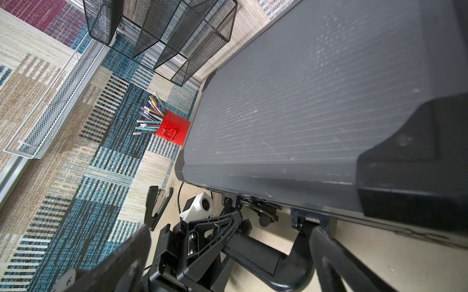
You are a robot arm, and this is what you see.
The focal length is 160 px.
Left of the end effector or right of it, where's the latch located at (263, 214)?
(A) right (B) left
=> A
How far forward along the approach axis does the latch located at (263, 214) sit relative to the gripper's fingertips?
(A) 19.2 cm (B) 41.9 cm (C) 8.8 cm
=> C
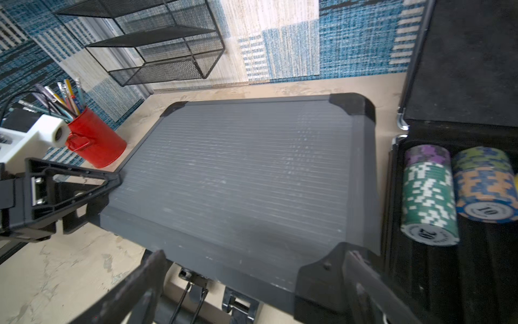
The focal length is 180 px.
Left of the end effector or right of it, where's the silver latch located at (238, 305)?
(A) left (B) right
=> A
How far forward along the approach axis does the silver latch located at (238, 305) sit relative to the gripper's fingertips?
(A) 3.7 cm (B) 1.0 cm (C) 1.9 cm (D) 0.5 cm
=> A
